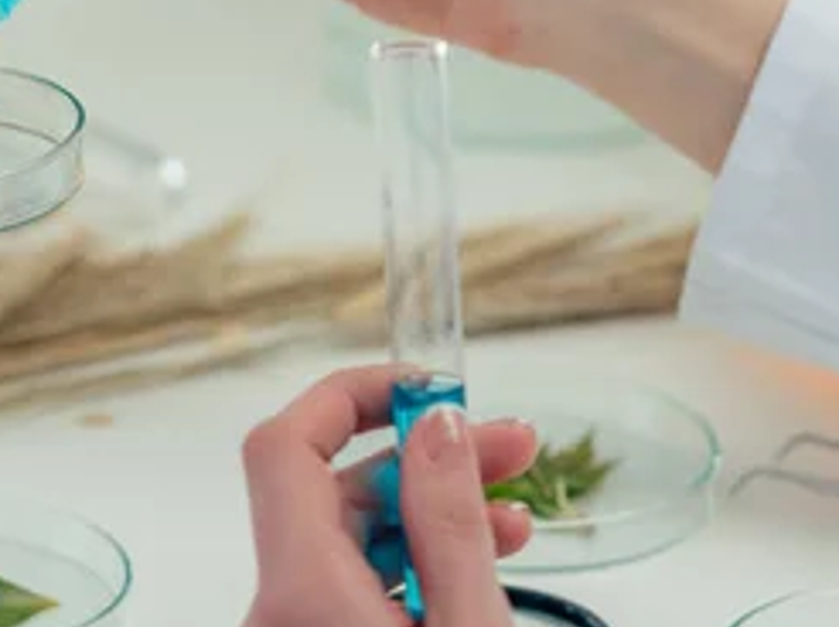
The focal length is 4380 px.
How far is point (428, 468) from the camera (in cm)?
96.1
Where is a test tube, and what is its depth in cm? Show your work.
Position in the image: (417, 260)
Opposite edges: (410, 615), (417, 42)
Span in pixels = sqrt((417 - 410)**2 + (615 - 42)**2) = 573 px
Physical span ~ 13.2 cm
Distance from the camera = focal length * physical span / span in pixels = 4380 * 13.2 / 573 = 100.9 cm
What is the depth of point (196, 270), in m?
1.244
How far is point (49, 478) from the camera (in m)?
1.174
